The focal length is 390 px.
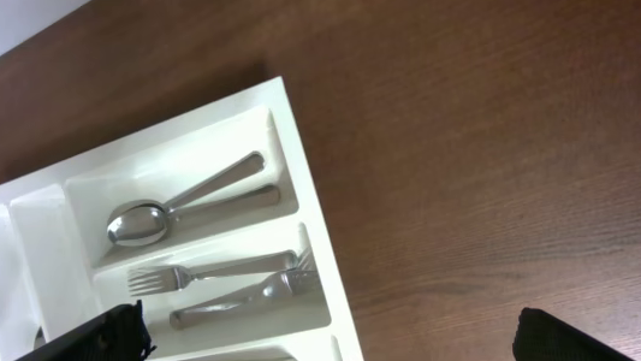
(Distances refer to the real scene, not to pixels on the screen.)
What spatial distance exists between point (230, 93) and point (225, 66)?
0.092ft

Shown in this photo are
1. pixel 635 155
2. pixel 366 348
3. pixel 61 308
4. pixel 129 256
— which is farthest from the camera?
pixel 61 308

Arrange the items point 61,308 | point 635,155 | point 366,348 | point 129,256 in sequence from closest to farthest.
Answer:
1. point 635,155
2. point 366,348
3. point 129,256
4. point 61,308

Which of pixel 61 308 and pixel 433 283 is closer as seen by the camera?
pixel 433 283

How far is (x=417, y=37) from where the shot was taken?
35.1 centimetres

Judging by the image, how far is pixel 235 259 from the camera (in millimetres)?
406

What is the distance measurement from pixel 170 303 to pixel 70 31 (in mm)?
336

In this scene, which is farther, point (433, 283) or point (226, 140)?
point (226, 140)

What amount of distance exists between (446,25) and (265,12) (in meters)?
0.18

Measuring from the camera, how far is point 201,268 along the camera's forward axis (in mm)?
417

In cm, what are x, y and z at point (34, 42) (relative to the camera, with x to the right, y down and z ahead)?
(-34.6, -16.7, 47.5)

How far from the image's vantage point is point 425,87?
35.1cm

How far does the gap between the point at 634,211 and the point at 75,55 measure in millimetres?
588

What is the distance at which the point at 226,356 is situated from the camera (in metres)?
0.41

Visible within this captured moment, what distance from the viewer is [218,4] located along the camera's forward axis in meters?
0.41

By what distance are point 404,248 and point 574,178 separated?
6.09 inches

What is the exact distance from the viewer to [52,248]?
1.472 ft

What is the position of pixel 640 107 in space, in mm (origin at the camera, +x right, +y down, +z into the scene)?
(257, -58, 306)

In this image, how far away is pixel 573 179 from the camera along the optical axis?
0.32m

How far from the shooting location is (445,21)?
13.55 inches

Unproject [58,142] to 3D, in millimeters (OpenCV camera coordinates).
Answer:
(-315, -46, 471)

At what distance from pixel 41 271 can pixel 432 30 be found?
483 millimetres

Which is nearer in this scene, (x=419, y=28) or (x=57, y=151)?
(x=419, y=28)
